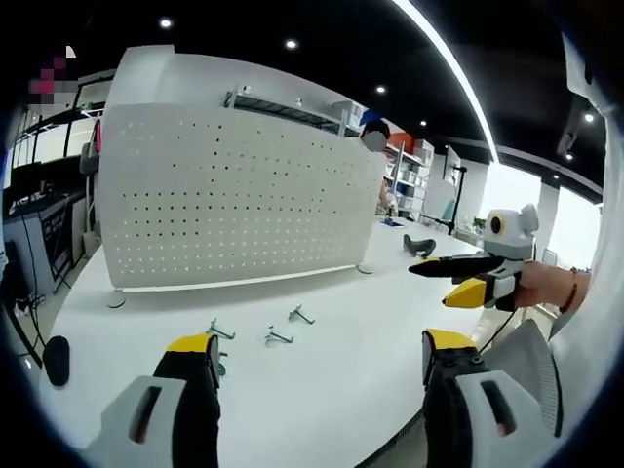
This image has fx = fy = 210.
<question>The white perforated mounting plate at (224, 195) or the white table at (331, 390): which one is farther away from the camera?</question>
<answer>the white perforated mounting plate</answer>
<question>The surface at (461, 379) or the surface at (439, 167): which one is farther away from the camera?</question>
<answer>the surface at (439, 167)</answer>
<question>The surface at (243, 213) or the surface at (437, 162): which one is farther away from the camera?</question>
<answer>the surface at (437, 162)</answer>
<question>The surface at (159, 297) or the surface at (402, 270): which one is farther away from the camera?</question>
<answer>the surface at (402, 270)</answer>
